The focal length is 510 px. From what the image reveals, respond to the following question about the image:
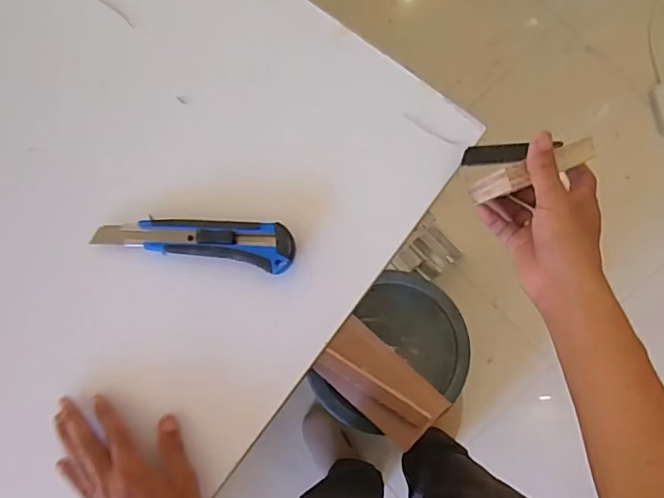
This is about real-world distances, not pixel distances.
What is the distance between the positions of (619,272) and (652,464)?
46.73 inches

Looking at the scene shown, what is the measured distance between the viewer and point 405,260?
1144 millimetres

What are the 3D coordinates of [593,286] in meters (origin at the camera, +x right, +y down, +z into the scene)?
(0.192, 0.030, 0.374)

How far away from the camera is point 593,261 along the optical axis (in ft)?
1.253

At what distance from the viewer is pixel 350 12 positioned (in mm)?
1604

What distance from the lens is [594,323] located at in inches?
14.37

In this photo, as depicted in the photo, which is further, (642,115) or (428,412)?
(642,115)

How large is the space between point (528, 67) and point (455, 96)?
21.4cm

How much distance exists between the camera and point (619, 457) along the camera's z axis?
335 millimetres

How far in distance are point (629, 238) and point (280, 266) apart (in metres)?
1.216

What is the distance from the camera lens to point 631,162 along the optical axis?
50.28 inches

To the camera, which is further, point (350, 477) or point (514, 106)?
point (514, 106)

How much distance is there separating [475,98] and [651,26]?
0.416 metres

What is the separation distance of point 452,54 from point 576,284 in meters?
1.252

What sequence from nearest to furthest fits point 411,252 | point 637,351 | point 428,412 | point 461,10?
1. point 637,351
2. point 428,412
3. point 411,252
4. point 461,10

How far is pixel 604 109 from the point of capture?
4.176 ft

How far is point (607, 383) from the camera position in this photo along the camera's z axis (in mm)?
350

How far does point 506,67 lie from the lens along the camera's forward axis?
54.35 inches

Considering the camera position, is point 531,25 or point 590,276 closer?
point 590,276

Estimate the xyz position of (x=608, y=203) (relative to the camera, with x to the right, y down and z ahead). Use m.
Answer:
(0.707, -0.106, 1.332)

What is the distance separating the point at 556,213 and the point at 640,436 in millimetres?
168

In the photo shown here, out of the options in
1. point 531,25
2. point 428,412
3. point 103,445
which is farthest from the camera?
point 531,25

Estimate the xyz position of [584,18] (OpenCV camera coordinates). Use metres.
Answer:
(0.580, -0.514, 1.262)
